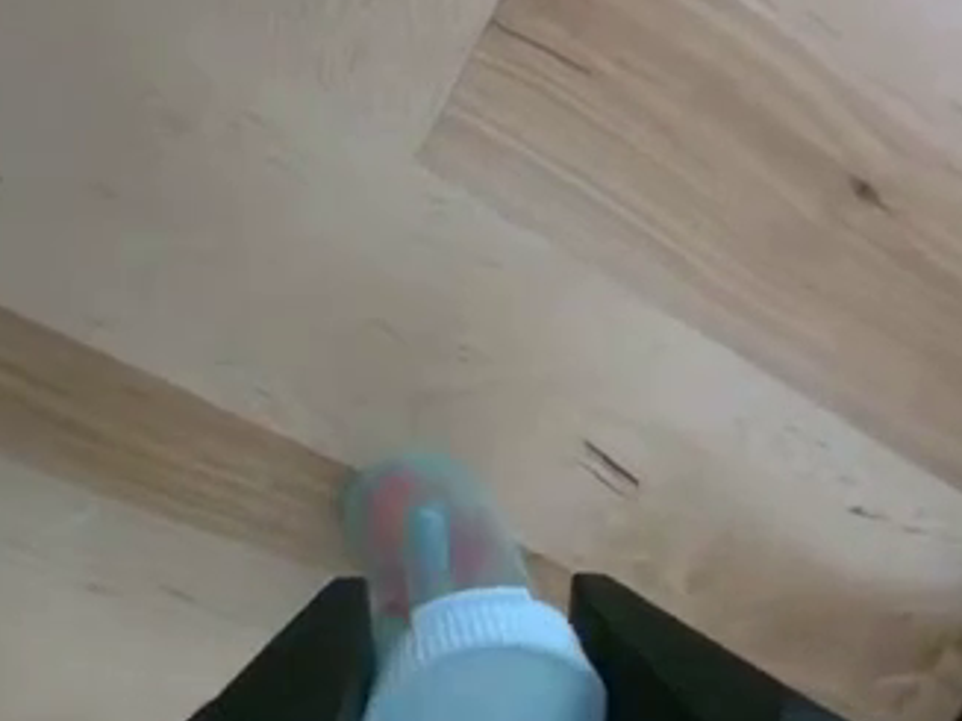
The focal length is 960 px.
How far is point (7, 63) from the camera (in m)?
0.12
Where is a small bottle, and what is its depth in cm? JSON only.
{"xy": [483, 719], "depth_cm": 8.9}
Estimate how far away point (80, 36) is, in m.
0.12
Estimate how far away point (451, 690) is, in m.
0.09
